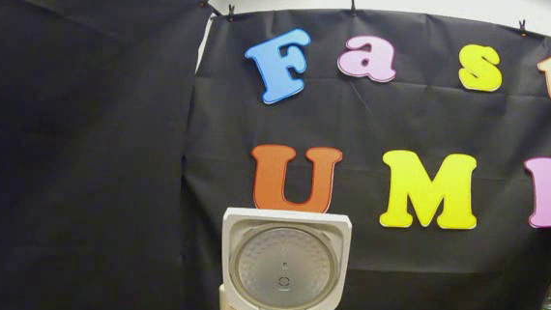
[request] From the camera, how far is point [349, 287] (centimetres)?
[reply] 85.2 centimetres
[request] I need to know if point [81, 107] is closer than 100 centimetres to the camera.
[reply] yes
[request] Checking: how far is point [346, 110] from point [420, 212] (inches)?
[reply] 18.0 inches
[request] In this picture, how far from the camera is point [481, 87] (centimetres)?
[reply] 89.5 centimetres
